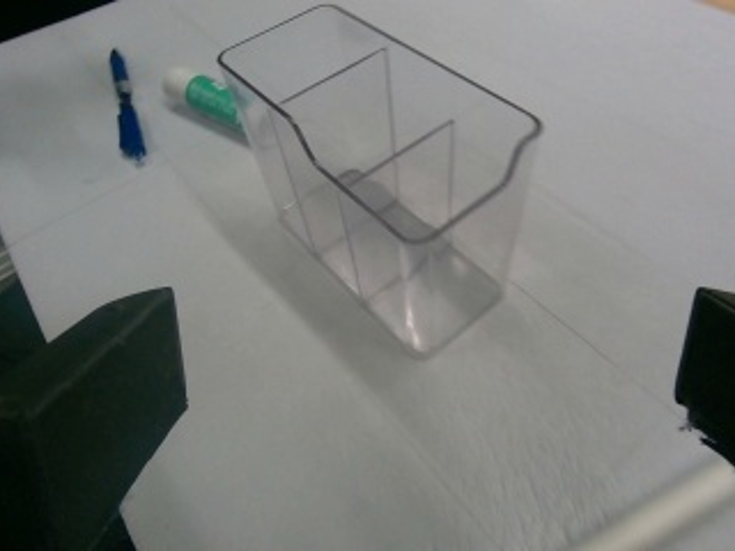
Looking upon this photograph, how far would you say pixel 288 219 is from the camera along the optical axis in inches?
10.59

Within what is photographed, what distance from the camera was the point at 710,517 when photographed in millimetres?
181

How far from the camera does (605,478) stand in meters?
0.19

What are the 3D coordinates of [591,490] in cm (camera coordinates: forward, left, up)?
(19.1, -8.7, -8.4)

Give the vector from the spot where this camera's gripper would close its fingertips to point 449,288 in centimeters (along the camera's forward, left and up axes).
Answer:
(8.4, -2.0, 0.1)

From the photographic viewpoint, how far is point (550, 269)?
0.824 feet

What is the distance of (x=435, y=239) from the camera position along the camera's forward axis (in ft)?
0.53

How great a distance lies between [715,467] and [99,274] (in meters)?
0.31

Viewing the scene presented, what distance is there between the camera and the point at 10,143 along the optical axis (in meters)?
0.36

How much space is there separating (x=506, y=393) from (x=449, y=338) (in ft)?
0.12

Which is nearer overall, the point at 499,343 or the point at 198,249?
the point at 499,343

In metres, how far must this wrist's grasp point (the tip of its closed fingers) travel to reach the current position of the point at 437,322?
0.11

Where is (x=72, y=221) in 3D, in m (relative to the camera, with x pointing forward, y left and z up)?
(0.309, 0.180, 0.033)

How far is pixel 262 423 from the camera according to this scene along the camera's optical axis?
0.729 ft

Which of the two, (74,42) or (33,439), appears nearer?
(33,439)

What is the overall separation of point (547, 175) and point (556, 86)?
0.09m

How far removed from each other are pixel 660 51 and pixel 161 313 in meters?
0.39

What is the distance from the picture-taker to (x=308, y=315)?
0.825ft

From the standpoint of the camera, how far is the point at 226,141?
338 mm

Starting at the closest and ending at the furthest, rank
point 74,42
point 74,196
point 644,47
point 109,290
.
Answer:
point 109,290
point 74,196
point 644,47
point 74,42

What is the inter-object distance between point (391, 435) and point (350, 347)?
0.05 metres

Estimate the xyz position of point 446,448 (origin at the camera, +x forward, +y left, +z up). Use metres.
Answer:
(0.207, -0.033, -0.072)

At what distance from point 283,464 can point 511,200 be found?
0.463 ft

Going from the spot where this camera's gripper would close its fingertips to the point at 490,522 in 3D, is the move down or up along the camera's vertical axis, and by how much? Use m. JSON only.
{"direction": "down", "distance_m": 0.088}

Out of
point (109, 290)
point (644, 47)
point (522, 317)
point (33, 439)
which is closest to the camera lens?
point (33, 439)

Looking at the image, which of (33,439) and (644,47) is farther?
(644,47)

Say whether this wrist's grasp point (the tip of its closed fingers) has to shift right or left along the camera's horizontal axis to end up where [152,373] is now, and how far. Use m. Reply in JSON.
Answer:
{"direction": "left", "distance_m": 0.046}
